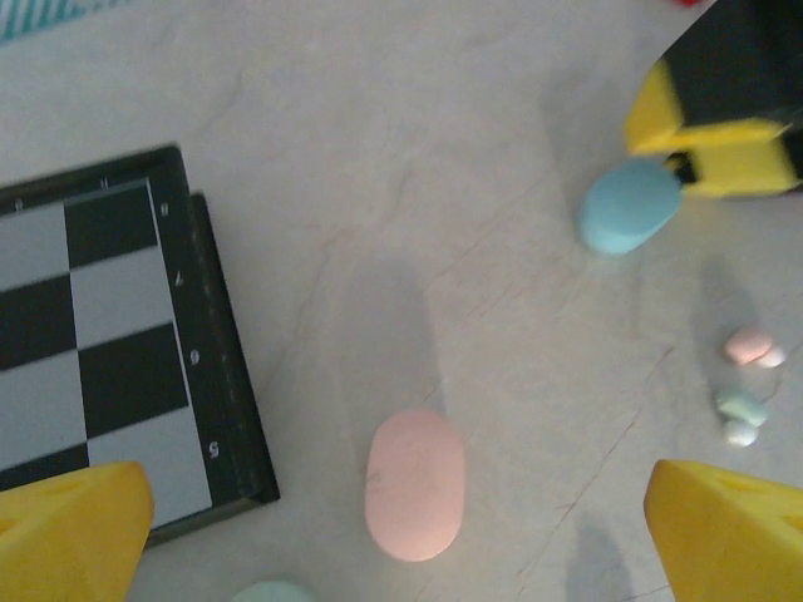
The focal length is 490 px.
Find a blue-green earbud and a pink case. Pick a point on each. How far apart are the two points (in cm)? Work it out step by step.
Blue-green earbud: at (740, 409), depth ~ 23.1 cm
Pink case: at (414, 483), depth ~ 20.0 cm
Offset across the image ~ 15.7 cm
Depth offset = 23.1 - 20.0 = 3.1 cm
Straight-line distance = sqrt(offset across the image**2 + depth offset**2) = sqrt(15.7**2 + 3.1**2) = 16.0 cm
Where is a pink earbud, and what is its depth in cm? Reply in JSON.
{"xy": [750, 346], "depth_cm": 24.3}
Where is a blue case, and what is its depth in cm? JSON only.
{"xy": [631, 205], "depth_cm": 26.1}
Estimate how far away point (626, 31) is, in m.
0.361
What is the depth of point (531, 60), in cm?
34.6
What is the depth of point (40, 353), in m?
0.204
